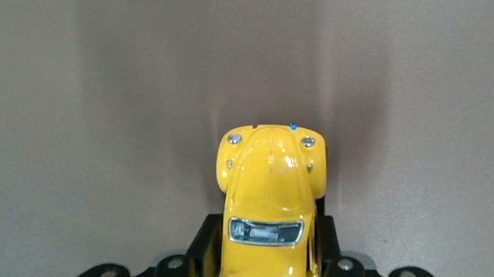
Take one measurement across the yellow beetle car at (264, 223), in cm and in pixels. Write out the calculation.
Real size ≈ 3.6 cm
Endpoints: (223, 223), (314, 223)
Size in the image = 314 - 223 = 91 px
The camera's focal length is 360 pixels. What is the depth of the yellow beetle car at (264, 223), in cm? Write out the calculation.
Distance = focal length * real size / size in the image = 360 * 3.6 / 91 = 14.2 cm
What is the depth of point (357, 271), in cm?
11.2
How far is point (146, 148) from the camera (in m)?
0.169
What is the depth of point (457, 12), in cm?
14.8
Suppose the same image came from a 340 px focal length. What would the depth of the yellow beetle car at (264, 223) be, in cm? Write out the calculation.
Distance = focal length * real size / size in the image = 340 * 3.6 / 91 = 13.5 cm
